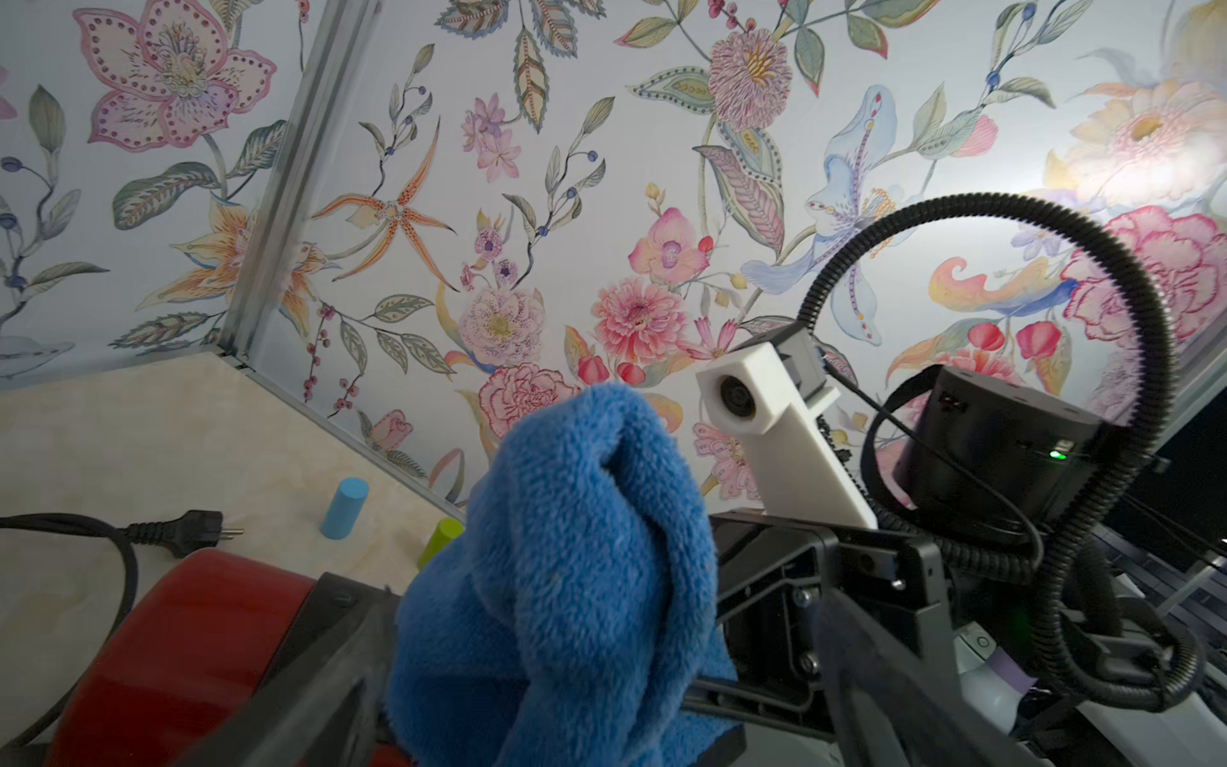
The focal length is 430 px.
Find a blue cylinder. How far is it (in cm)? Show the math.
Pixel: (351, 491)
Endpoints: (331, 538), (358, 479)
Apparent size = sqrt((358 - 331)^2 + (538 - 479)^2) = 65 px
Physical size: about 6.5 cm
Distance from the camera = focal length * physical size / apparent size = 430 * 6.5 / 65 = 43.0 cm
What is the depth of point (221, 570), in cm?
19.8
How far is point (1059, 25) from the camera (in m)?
0.441
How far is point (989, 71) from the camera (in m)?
0.458
